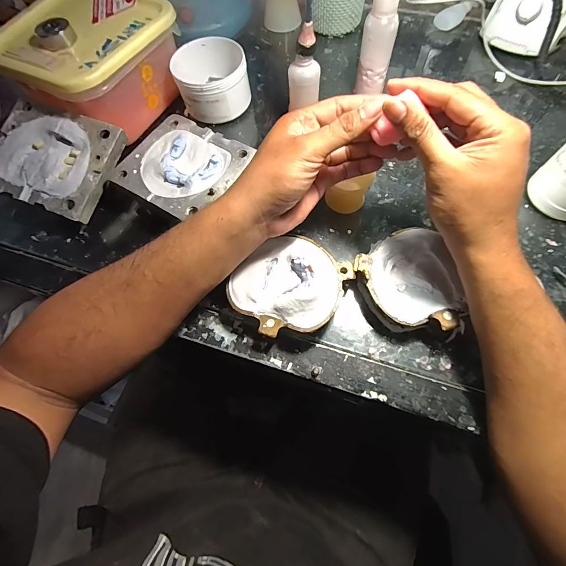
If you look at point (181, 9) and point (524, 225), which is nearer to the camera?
point (524, 225)

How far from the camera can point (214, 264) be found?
0.262 m

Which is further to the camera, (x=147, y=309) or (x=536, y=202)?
(x=536, y=202)

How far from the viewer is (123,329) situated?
26.0 cm

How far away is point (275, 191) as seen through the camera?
23.3 cm

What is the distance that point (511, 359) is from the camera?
224 millimetres

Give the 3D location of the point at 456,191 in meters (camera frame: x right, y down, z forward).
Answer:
(0.120, -0.064, 0.211)

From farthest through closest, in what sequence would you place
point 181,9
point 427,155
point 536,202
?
point 181,9
point 536,202
point 427,155

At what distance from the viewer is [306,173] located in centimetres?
23.5

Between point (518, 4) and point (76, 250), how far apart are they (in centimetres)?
64.3

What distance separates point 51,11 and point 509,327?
58.3 centimetres

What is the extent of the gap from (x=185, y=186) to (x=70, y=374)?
0.640 feet

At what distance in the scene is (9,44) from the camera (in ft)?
1.125

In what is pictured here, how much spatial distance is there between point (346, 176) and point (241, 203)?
0.364 ft

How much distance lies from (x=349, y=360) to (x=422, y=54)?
664 mm

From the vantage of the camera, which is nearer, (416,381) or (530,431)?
(530,431)

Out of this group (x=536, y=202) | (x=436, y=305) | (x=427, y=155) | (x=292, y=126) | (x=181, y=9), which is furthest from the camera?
(x=181, y=9)

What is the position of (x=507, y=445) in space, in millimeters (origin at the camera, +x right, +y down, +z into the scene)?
(162, 115, 237)

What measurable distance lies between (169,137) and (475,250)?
0.333m

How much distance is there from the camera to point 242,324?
0.316 meters

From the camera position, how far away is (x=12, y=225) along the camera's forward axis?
377 millimetres

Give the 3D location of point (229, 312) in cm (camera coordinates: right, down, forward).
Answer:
(-5.3, 2.7, 32.1)

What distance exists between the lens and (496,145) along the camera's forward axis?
0.644 ft
